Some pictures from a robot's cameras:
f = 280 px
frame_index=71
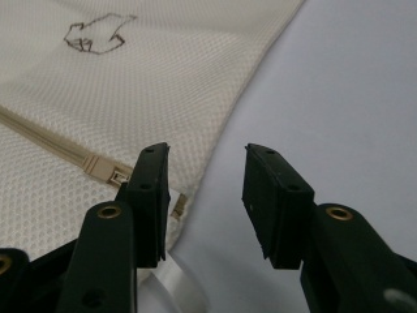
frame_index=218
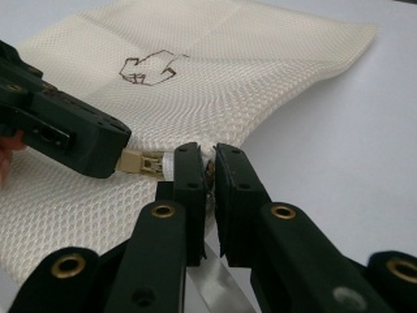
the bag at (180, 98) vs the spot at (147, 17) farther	spot at (147, 17)
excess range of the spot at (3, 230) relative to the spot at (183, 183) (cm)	3.8
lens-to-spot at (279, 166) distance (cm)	20.3
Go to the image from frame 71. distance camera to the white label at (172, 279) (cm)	12.8
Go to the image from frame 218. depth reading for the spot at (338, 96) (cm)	25.3
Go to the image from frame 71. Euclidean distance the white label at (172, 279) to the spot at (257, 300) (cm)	3.8
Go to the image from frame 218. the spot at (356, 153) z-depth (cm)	21.4
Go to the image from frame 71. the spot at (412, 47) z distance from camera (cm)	22.6
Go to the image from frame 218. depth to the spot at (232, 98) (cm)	17.6
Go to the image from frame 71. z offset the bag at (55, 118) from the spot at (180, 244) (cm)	3.8
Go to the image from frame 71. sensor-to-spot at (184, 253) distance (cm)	13.8
